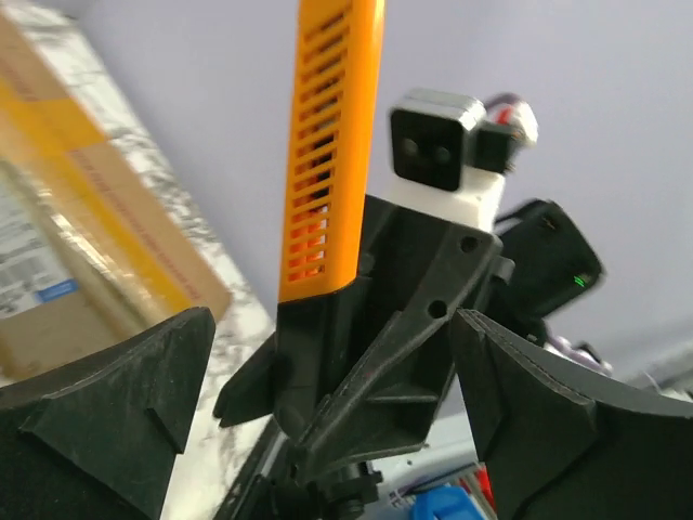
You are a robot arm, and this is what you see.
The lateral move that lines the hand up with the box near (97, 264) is 17.3 centimetres left.
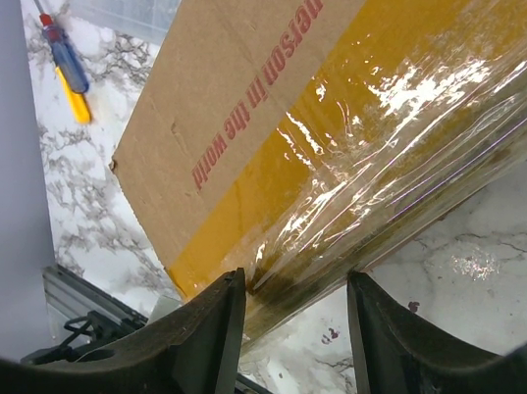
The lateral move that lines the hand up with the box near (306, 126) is 0.4 centimetres right.
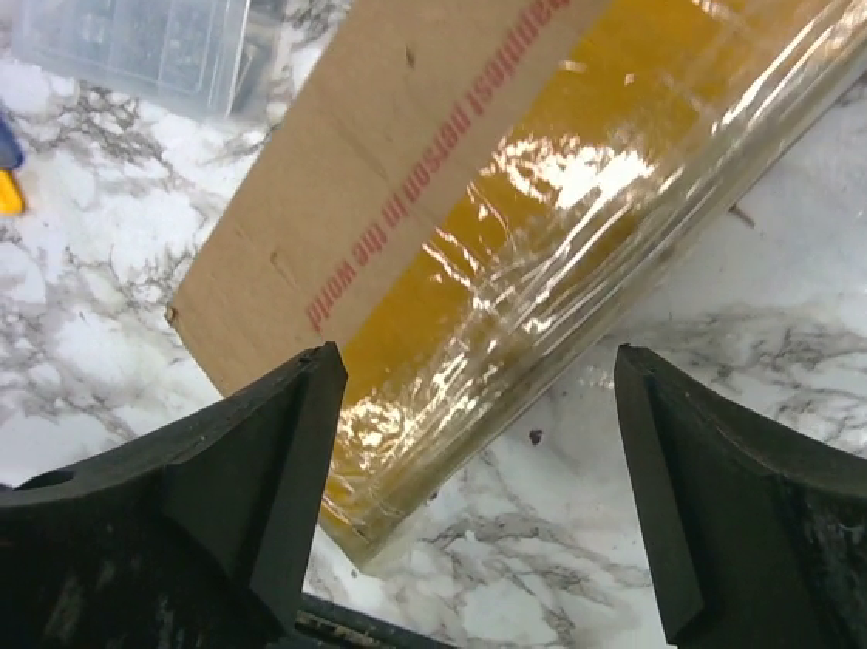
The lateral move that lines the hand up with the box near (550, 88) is 2.0 centimetres right.
